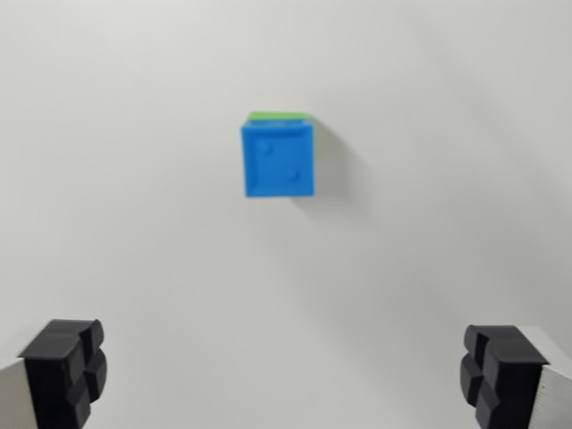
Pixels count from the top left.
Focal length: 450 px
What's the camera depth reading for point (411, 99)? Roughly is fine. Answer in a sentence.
The depth is 424 mm.
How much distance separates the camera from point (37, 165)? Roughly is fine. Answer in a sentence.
It's about 437 mm away.
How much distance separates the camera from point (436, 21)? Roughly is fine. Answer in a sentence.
It's 406 mm away.
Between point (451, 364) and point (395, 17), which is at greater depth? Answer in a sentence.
I'd go with point (451, 364).
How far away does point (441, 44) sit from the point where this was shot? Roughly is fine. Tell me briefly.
Around 411 mm.
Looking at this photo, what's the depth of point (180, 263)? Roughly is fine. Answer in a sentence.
That's 468 mm.
